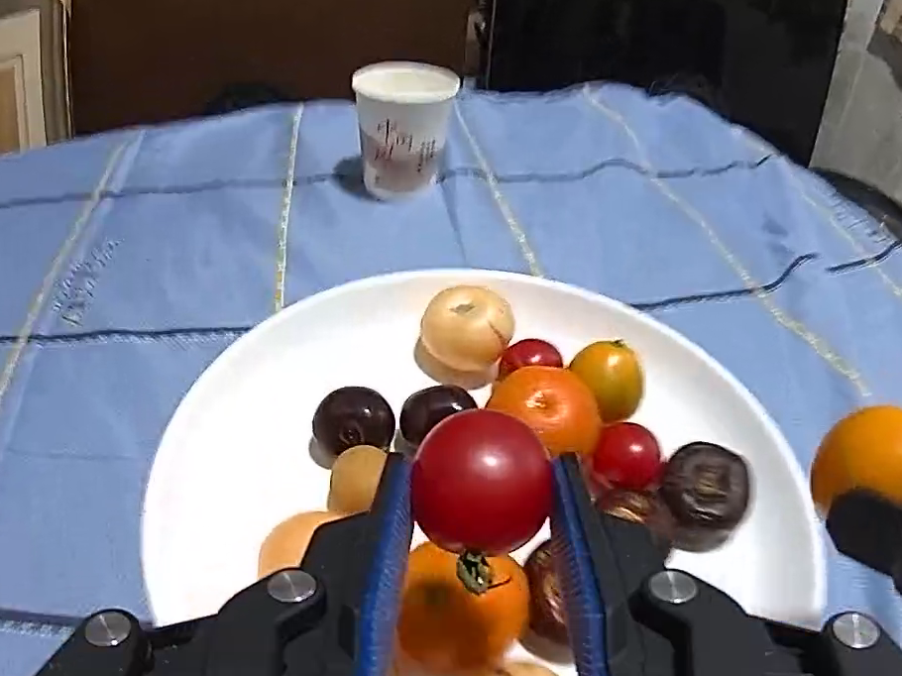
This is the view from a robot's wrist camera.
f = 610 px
Operator: Should I tell someone to clear more table space for the white paper cup than for the red tomato seen at x=485, y=476?
[1] yes
[2] no
Robot: 1
Operator: Which of the white paper cup or the red tomato seen at x=485, y=476 would need the larger backdrop to be photographed in full?
[1] the white paper cup
[2] the red tomato
Robot: 1
Operator: In a depth image where larger numbers mean farther from the camera, which would have the larger value, the white paper cup or the red tomato seen at x=485, y=476?
[1] the white paper cup
[2] the red tomato
Robot: 1
